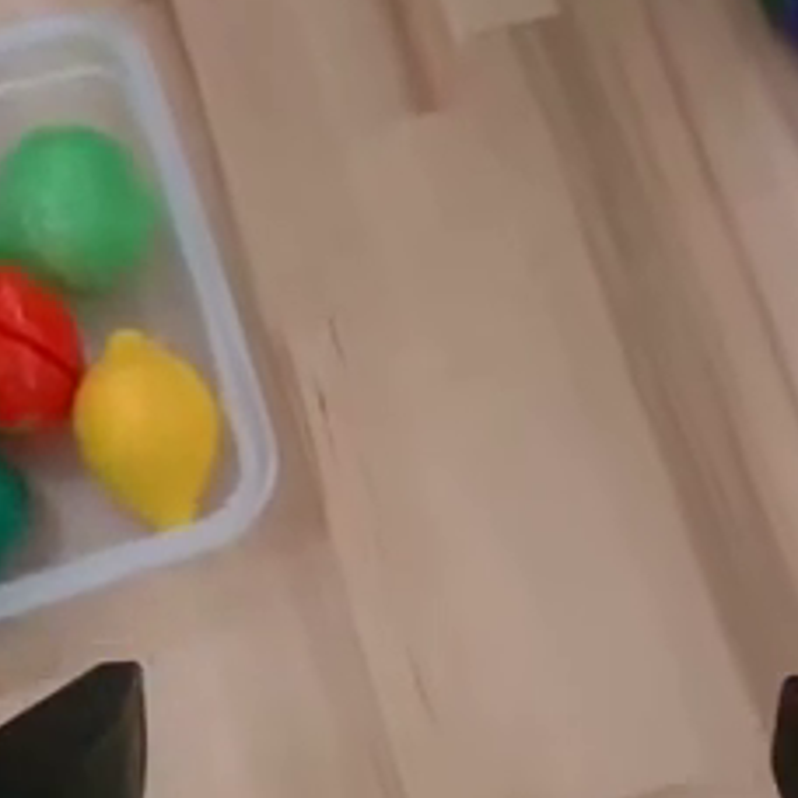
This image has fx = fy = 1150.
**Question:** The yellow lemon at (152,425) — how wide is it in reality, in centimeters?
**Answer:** Approximately 4.5 centimeters.

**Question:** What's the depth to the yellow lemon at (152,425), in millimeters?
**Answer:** Approximately 335 millimeters.

